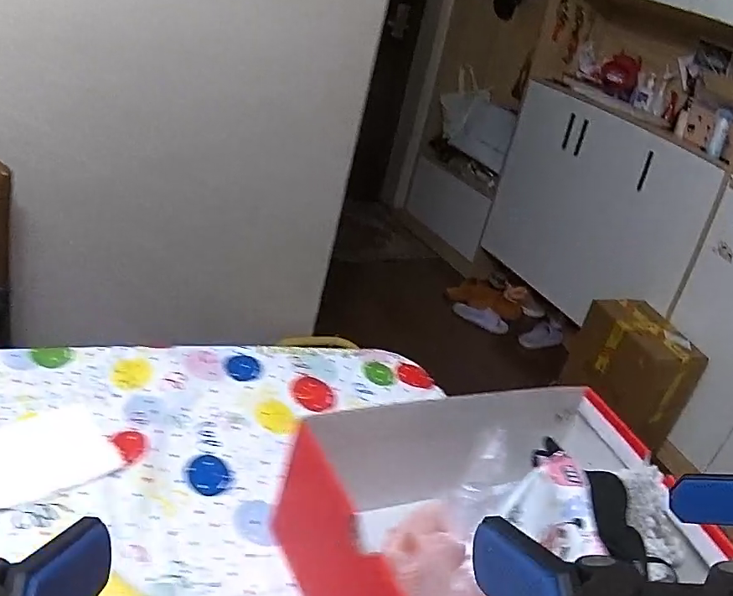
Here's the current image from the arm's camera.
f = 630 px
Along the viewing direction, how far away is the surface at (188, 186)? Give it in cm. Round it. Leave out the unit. 125
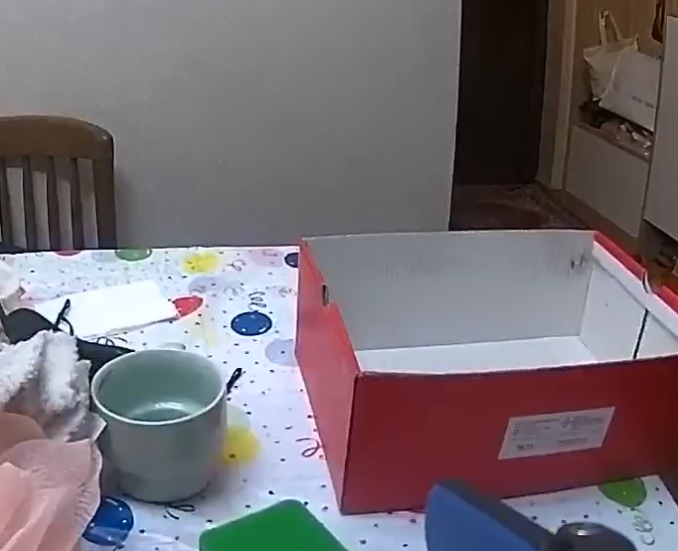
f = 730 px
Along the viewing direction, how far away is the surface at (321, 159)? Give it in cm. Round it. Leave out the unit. 156
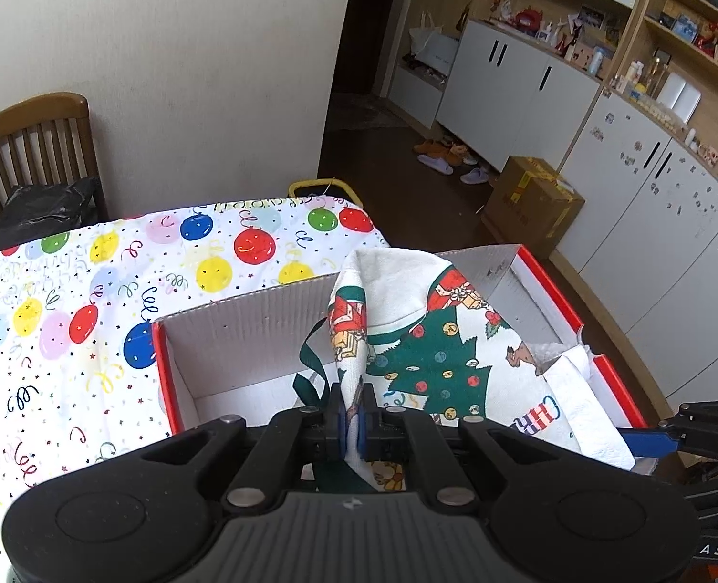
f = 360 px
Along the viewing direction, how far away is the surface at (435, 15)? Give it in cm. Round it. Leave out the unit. 211
